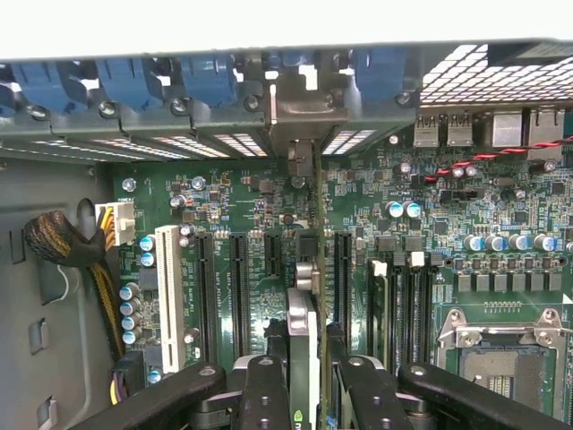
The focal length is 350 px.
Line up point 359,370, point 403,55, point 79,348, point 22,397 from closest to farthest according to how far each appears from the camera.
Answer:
point 403,55, point 359,370, point 22,397, point 79,348

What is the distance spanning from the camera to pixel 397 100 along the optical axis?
95 mm

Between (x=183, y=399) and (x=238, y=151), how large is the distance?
109 mm

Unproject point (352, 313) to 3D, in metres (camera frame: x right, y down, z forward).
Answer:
(0.040, 0.057, 0.211)

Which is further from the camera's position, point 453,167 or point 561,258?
point 561,258

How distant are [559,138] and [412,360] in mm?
143

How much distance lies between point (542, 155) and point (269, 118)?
0.151 metres

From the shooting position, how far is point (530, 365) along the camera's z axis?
209 millimetres

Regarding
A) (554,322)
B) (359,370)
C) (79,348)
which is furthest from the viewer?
(554,322)

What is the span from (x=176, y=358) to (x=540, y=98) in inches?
9.07

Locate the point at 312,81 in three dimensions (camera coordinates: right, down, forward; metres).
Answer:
(0.007, -0.037, 0.096)

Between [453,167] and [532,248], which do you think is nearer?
[453,167]

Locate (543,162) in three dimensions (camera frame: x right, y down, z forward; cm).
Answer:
(14.4, -3.2, 19.4)

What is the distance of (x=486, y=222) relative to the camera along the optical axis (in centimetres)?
20.4

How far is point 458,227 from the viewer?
0.205m

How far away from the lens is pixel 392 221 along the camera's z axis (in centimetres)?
20.6

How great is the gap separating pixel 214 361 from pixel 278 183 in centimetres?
11.6

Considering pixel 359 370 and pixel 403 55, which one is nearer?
pixel 403 55

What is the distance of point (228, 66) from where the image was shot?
8.5 centimetres

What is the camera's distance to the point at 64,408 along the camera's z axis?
174 millimetres

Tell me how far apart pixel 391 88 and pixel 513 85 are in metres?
0.083

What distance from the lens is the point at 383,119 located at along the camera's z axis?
0.097m

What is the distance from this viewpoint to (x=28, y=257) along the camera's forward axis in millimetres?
152
